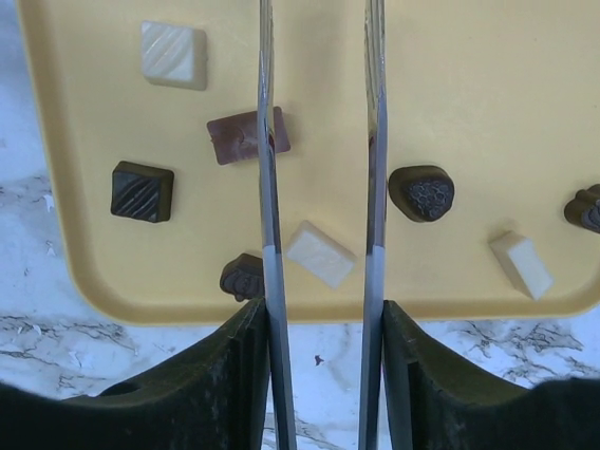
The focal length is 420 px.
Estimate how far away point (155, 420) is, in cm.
5.7
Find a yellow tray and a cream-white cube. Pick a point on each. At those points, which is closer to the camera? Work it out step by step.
Yellow tray: at (533, 97), depth ≈ 21.5 cm
Cream-white cube: at (172, 50), depth ≈ 18.3 cm
Compare the depths: 18.3 < 21.5
Answer: cream-white cube
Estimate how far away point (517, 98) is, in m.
0.21
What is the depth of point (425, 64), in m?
0.21
